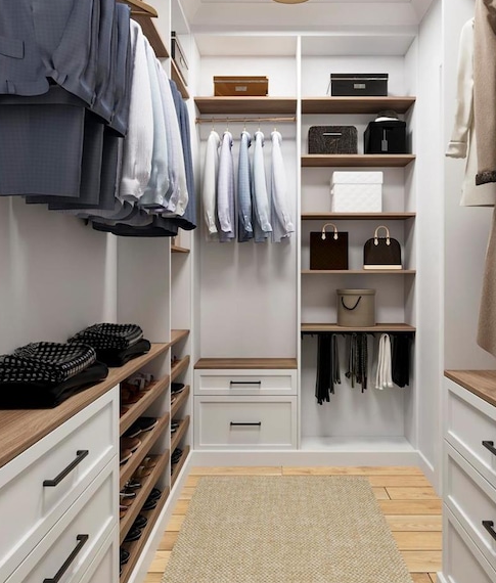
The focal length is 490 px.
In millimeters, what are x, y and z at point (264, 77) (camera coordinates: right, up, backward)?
(101, 1308, -2930)

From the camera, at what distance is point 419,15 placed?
2.78 meters

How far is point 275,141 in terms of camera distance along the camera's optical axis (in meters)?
2.94

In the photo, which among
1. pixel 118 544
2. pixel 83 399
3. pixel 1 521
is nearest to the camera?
pixel 1 521

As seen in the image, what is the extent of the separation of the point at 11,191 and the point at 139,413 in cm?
99

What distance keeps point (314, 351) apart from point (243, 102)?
1639 mm

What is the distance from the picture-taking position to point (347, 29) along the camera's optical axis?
2.88 meters

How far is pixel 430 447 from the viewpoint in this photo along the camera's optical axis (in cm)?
269

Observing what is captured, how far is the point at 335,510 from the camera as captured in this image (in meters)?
2.35

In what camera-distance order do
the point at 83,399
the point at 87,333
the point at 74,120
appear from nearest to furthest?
the point at 74,120
the point at 83,399
the point at 87,333

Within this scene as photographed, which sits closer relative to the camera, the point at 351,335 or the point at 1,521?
the point at 1,521

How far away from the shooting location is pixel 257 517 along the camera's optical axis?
2.31 m

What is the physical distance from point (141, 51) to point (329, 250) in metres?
1.82

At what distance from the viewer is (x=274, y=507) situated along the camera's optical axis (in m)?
2.40

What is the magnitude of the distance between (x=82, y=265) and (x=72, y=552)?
1.09m

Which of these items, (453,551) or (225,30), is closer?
(453,551)

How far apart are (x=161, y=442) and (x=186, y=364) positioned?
0.61 metres

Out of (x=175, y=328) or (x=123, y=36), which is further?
(x=175, y=328)

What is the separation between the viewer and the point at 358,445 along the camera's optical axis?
9.94 ft

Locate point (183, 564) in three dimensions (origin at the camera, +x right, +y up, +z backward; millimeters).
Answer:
(-246, -1052, -1955)

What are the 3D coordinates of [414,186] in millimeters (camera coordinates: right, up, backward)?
(1007, 634, -2875)

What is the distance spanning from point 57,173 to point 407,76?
8.74 ft

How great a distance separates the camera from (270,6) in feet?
9.34
